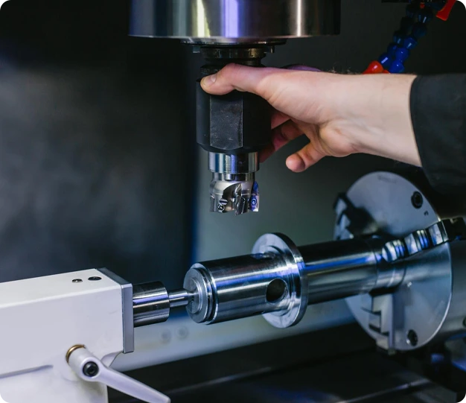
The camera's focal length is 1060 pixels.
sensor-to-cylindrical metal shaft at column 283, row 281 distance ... 79.4 cm
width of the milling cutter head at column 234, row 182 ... 3.1 cm
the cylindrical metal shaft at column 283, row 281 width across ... 6.5 cm
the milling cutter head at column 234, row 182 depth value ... 72.4 cm
